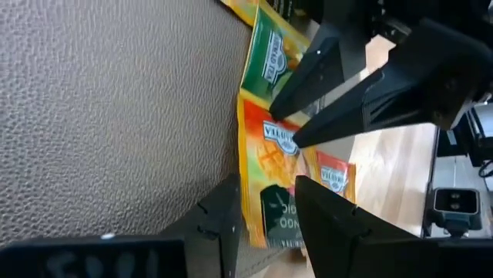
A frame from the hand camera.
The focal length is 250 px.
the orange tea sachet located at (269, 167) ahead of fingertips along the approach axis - 0.022 metres
